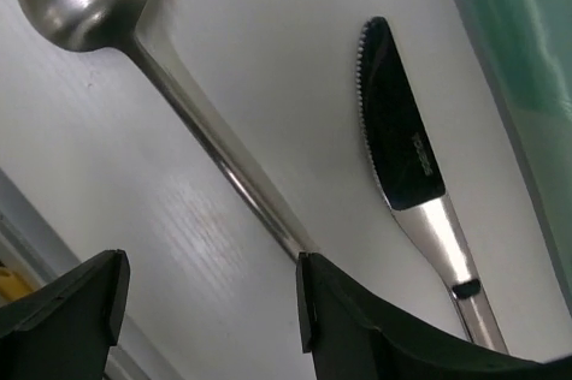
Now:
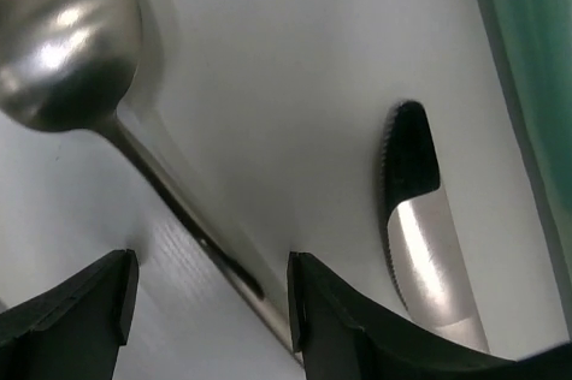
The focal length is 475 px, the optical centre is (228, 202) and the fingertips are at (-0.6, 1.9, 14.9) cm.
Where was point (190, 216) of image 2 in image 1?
[199, 128]
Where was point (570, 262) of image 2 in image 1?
[529, 154]
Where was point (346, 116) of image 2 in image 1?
[325, 32]
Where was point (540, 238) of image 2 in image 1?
[501, 132]
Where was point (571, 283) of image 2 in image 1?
[534, 178]
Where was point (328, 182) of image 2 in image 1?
[313, 92]
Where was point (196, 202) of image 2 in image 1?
[203, 114]
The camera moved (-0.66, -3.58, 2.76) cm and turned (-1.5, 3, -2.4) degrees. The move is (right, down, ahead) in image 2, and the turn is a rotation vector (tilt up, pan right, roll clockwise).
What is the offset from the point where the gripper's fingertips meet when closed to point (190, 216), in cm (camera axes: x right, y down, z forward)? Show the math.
In image 1: (199, 128)
Lens distortion: small
Without the rotation = (199, 128) rotated by (1.5, -3, 2.4) degrees = (177, 113)
Parallax in y = 113 - 216 = -103 px
Pixels from centre = 113 - 202 = -89 px
Depth = (focal length * move down - pixels from centre * move ahead) / parallax = (475 * (-3.58) - (-89) * 2.76) / (-103) = (-1700.5 - (-245.64)) / (-103) = -1454.86 / (-103) = 14.1 cm
Right of the camera = (x - centre x) * depth / focal length = (190 - 228) * 14.1 / 475 = -1.1 cm
Down from the camera = (y - centre y) * depth / focal length = (216 - 202) * 14.1 / 475 = 0.4 cm
From the fingertips = (right, down, depth) - fingertips = (-1.1, 0.4, 14.1) - (-0.6, 1.9, 14.9) = (-0.5, -1.5, -0.8) cm
Would the fingertips close on that exact spot? maybe
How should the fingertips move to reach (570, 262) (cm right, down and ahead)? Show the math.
In image 1: (529, 154)
Lens distortion: small
Without the rotation = (529, 154) rotated by (1.5, -3, 2.4) degrees = (498, 155)
Parallax in y = 155 - 262 = -107 px
Pixels from centre = 155 - 202 = -47 px
Depth = (focal length * move down - pixels from centre * move ahead) / parallax = (475 * (-3.58) - (-47) * 2.76) / (-107) = (-1700.5 - (-129.72)) / (-107) = -1570.78 / (-107) = 14.7 cm
Right of the camera = (x - centre x) * depth / focal length = (570 - 228) * 14.7 / 475 = 10.6 cm
Down from the camera = (y - centre y) * depth / focal length = (262 - 202) * 14.7 / 475 = 1.9 cm
From the fingertips = (right, down, depth) - fingertips = (10.6, 1.9, 14.7) - (-0.6, 1.9, 14.9) = (11.2, 0.0, -0.2) cm
Would the fingertips close on that exact spot? no
